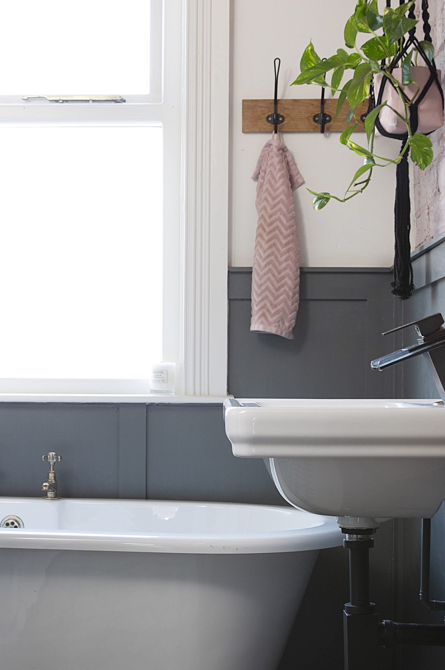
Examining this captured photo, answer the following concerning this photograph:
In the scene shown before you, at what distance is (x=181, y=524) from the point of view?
2.39m

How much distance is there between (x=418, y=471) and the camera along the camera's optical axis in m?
1.21

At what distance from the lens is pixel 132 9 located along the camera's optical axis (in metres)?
2.82

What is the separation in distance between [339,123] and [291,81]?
198mm

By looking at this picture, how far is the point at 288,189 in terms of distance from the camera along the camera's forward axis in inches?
100

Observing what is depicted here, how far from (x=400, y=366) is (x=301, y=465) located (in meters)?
1.36

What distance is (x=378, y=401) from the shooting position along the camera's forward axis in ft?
5.48

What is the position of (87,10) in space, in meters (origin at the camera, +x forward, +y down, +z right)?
(2.82, -1.07, -0.45)

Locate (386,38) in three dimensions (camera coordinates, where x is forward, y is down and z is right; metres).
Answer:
(1.98, -0.67, 0.37)

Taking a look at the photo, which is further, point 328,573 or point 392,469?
point 328,573

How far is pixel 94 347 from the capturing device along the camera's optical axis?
2764 millimetres

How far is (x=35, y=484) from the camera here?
2544 millimetres

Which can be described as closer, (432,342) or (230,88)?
(432,342)

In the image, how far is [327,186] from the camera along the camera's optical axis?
262cm

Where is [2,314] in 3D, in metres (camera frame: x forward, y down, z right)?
(2.79, -0.07, -0.74)

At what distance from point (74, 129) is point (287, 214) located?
806 mm

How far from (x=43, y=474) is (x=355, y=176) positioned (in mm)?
1278

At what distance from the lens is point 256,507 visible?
92.0 inches

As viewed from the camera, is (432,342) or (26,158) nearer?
(432,342)

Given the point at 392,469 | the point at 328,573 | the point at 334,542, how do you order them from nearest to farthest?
the point at 392,469
the point at 334,542
the point at 328,573

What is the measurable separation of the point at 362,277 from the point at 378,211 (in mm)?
209

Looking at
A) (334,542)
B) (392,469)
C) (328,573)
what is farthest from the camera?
(328,573)

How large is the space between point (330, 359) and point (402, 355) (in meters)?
1.25
